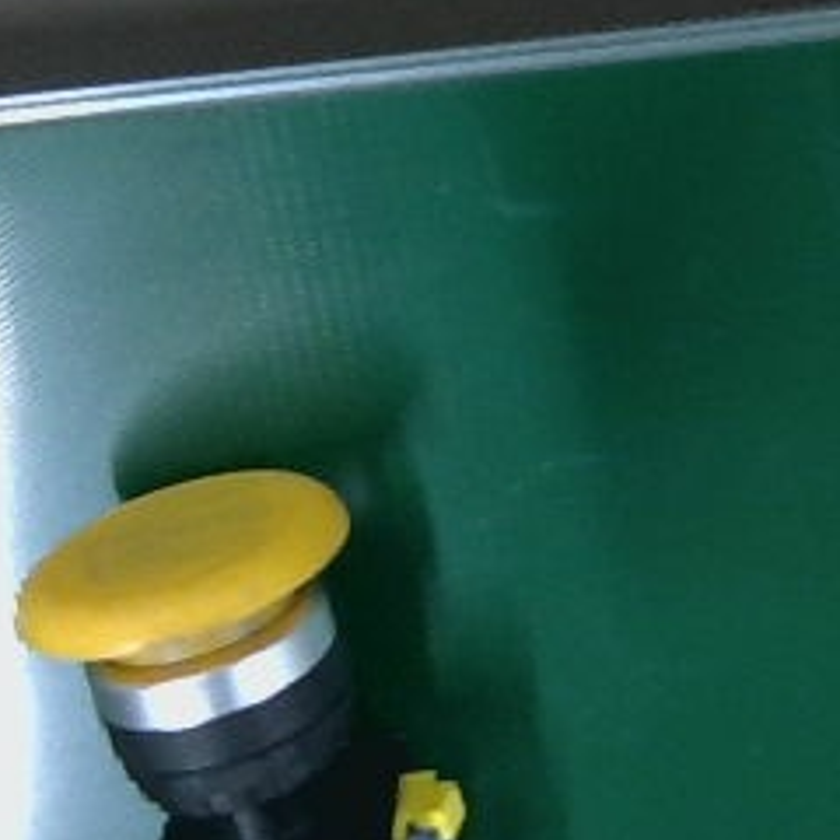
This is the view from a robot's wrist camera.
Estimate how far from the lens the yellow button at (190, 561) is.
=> 18.5 centimeters.
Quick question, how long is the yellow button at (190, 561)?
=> 3.8 centimeters.
